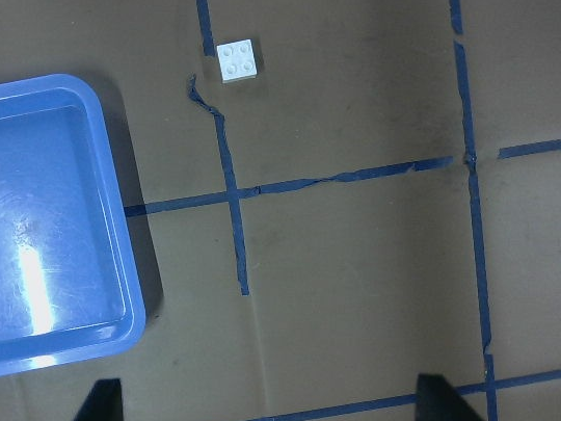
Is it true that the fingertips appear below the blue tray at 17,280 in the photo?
Yep

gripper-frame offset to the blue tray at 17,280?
0.224m left, then 0.043m down, then 0.313m forward

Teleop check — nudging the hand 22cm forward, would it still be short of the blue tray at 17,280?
Yep

